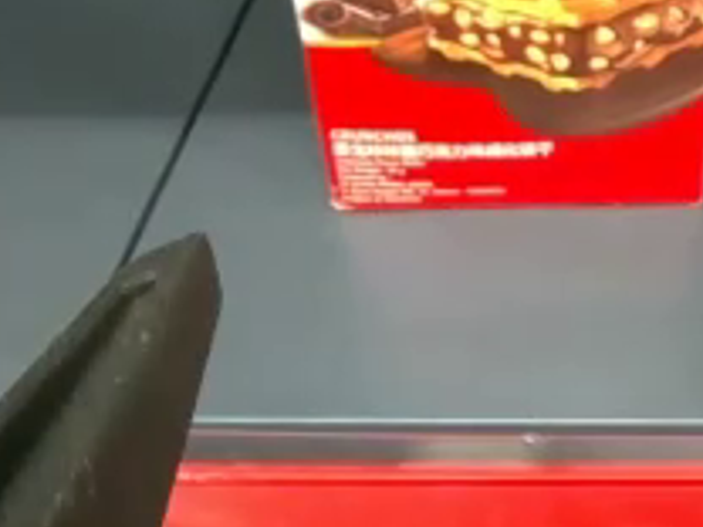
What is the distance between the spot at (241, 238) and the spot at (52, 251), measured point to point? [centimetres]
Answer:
4.8
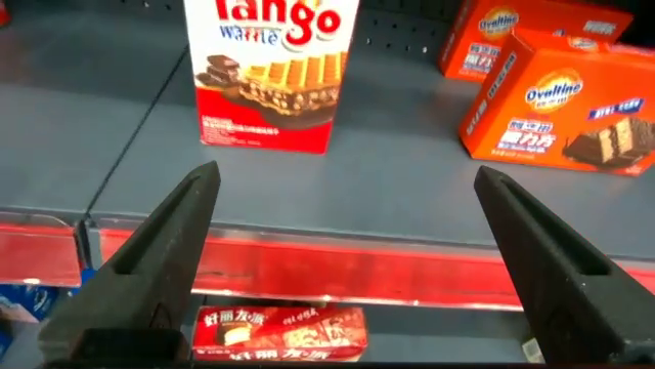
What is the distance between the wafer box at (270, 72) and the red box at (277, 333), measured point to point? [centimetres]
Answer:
39.0
